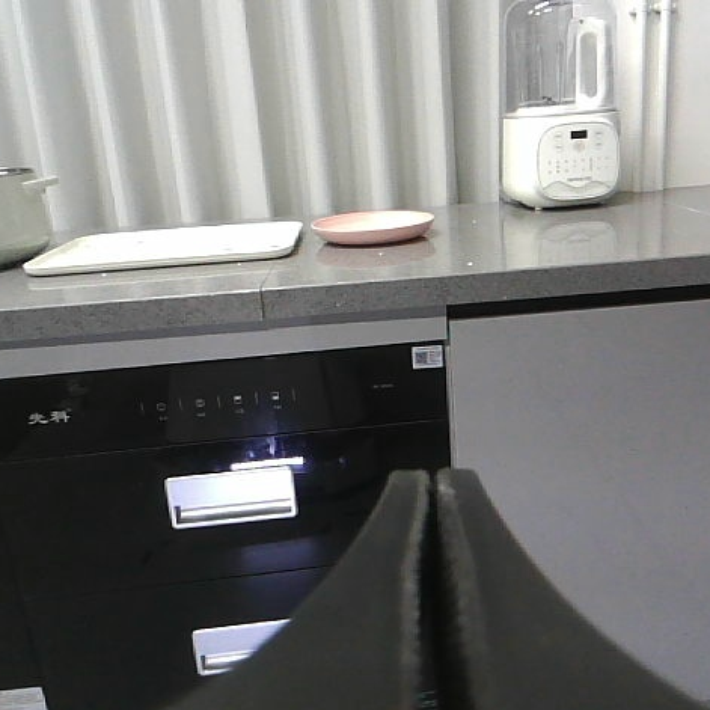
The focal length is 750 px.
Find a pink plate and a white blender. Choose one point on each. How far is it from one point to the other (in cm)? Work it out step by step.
Pink plate: at (362, 226), depth ≈ 124.2 cm
White blender: at (560, 121), depth ≈ 131.2 cm
Gap across the image ≈ 39.1 cm
Depth gap = 131.2 - 124.2 = 7.0 cm
Straight-line distance = √(gap across the image² + depth gap²) = √(39.1² + 7.0²) = 39.7 cm
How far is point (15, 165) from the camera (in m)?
1.50
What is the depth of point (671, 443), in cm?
104.3
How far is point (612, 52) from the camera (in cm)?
133.5
